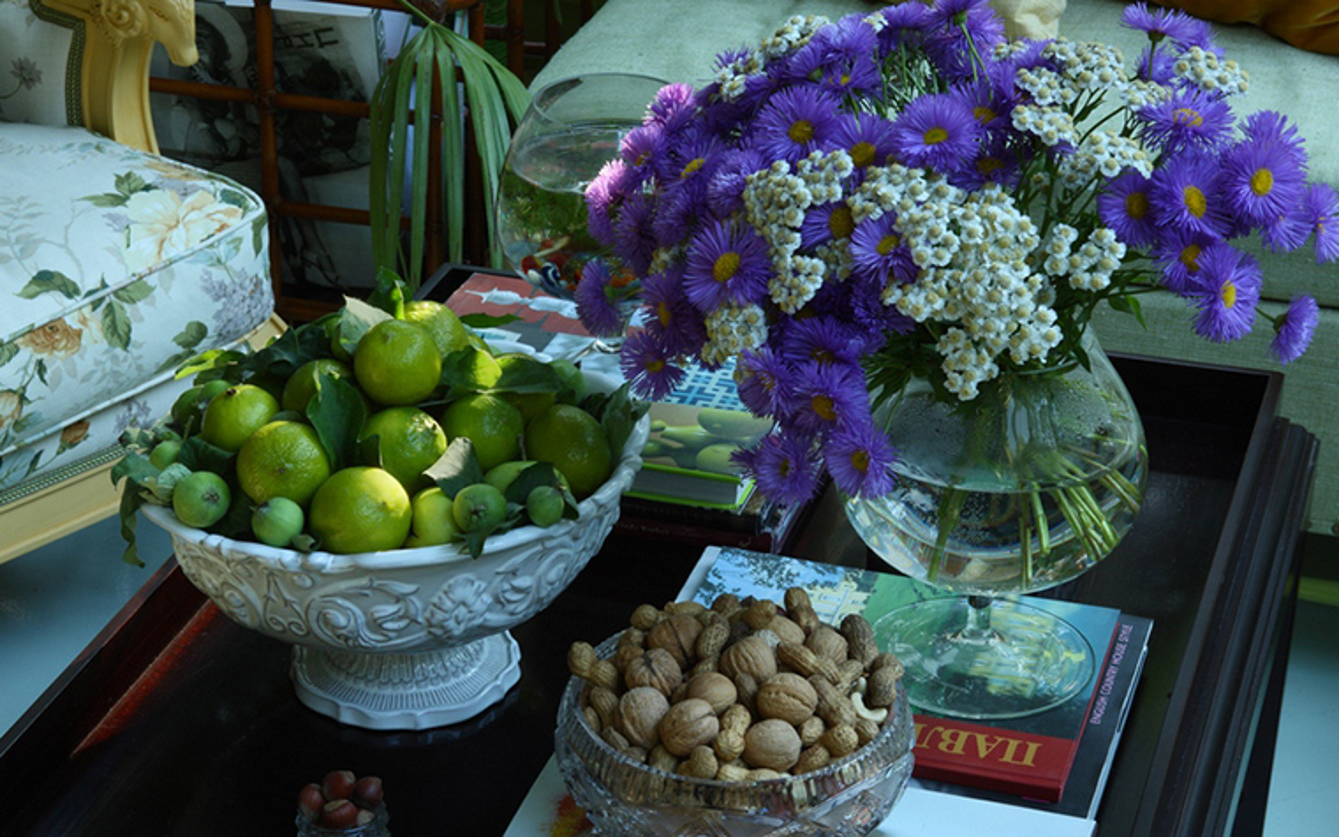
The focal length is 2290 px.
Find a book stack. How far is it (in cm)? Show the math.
Location: (679, 425)
Endpoints: (474, 274), (781, 545)
Apparent size = sqrt((781 - 474)^2 + (545 - 274)^2) = 409 px
True size: about 26.7 cm
Distance from the camera = focal length * true size / apparent size = 2290 * 26.7 / 409 = 149.5 cm
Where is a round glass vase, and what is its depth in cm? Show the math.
Location: (1001, 529)
Endpoints: (948, 712), (1086, 335)
Apparent size = sqrt((1086 - 948)^2 + (712 - 335)^2) = 401 px
True size: about 21.6 cm
Distance from the camera = focal length * true size / apparent size = 2290 * 21.6 / 401 = 123.4 cm
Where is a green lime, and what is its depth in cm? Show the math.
Location: (360, 511)
Endpoints: (307, 515), (411, 510)
Apparent size = sqrt((411 - 307)^2 + (515 - 510)^2) = 104 px
True size: about 5.4 cm
Distance from the camera = focal length * true size / apparent size = 2290 * 5.4 / 104 = 118.9 cm
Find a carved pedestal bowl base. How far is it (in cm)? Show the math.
Location: (407, 684)
Endpoints: (296, 691), (520, 675)
Apparent size = sqrt((520 - 296)^2 + (691 - 675)^2) = 225 px
True size: about 12.6 cm
Distance from the camera = focal length * true size / apparent size = 2290 * 12.6 / 225 = 128.2 cm
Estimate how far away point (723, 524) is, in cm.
146.1
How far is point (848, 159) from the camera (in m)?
1.088
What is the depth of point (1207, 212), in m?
1.096
